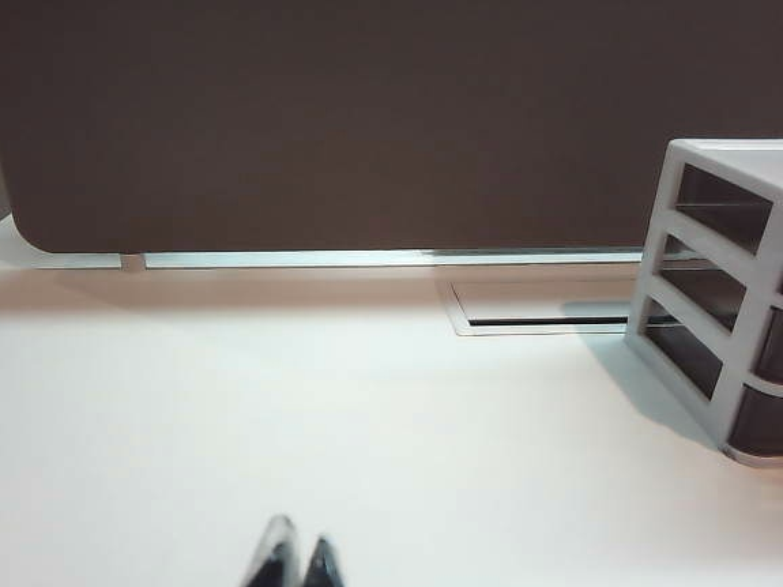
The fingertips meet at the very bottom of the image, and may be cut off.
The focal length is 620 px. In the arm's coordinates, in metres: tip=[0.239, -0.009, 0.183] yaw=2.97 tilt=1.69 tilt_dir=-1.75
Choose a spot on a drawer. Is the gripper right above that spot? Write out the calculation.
Drawer: at (722, 316)
Where the gripper would land: below the image
Error right in the image: about 0.231 m
Error up in the image: about 0.284 m
Image right, in the arm's axes = (cos(yaw), sin(yaw)) = (cos(2.97), sin(2.97)) = (-0.985, 0.171)
Image up, in the arm's axes = (-sin(yaw), cos(yaw)) = (-0.171, -0.985)
Move = error right * image right + error up * image up = 0.231 * (-0.985, 0.171) + 0.284 * (-0.171, -0.985) = (-0.276, -0.240) m
New position = tip + move = (0.239, -0.009) + (-0.276, -0.240) = (-0.037, -0.249) m
Distance to move = sqrt((-0.276)^2 + (-0.240)^2) = 0.366 m
Lined up (within 0.02 m)? 0.366 >= 0.02, so no
